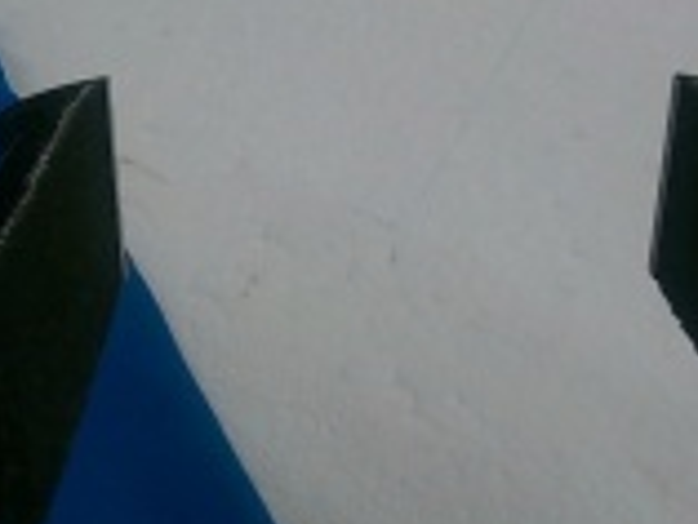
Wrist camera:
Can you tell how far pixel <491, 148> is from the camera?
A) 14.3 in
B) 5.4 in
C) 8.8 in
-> C) 8.8 in
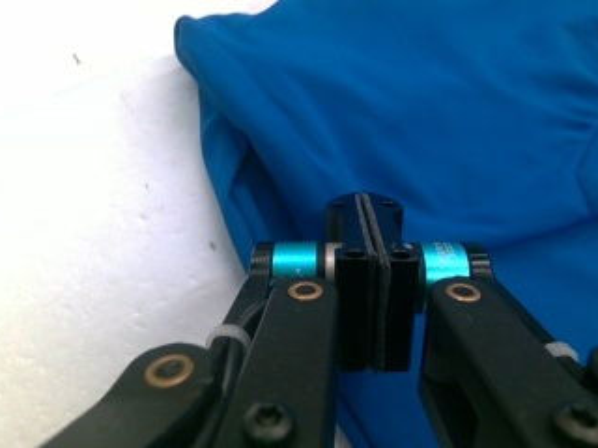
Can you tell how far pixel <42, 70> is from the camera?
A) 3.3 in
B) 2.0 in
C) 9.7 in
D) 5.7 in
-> D) 5.7 in
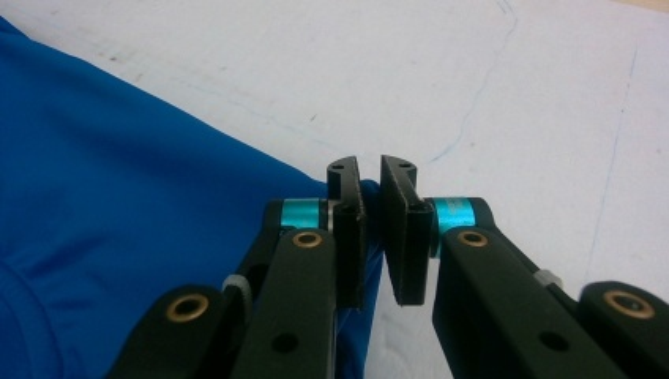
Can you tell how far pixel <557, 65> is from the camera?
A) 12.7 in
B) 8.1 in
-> B) 8.1 in
